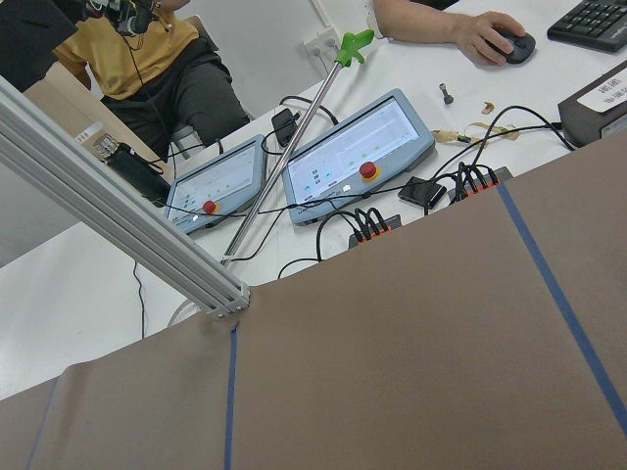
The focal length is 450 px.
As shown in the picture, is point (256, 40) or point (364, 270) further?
point (256, 40)

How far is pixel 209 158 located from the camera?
124.5cm

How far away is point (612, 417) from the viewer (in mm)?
362

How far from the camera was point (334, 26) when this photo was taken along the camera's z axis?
2.267m

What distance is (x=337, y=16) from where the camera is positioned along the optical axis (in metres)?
2.235

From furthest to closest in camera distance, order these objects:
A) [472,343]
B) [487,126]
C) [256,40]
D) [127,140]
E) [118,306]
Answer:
[256,40], [127,140], [118,306], [487,126], [472,343]

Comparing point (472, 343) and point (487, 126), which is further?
point (487, 126)

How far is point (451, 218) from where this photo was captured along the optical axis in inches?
22.13

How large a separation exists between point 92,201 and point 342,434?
14.39 inches

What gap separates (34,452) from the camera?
71.3cm

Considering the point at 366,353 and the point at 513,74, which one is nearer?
the point at 366,353

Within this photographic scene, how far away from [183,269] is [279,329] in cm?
14.8

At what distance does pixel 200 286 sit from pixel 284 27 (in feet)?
6.478

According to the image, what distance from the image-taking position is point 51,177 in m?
0.466

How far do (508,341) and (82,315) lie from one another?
100.4 centimetres

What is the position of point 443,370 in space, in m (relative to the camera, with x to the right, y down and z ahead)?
(0.129, 0.138, 0.456)

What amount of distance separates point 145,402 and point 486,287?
49.4 centimetres

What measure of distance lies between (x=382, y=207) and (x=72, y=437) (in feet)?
2.009

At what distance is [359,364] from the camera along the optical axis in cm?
50.9

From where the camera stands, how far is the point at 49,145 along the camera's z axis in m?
0.441

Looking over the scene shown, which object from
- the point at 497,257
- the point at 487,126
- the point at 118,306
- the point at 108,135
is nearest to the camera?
the point at 497,257

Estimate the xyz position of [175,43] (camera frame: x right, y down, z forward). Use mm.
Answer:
(-456, -625, 1488)

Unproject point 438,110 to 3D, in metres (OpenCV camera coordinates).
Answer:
(0.235, -0.235, 0.862)
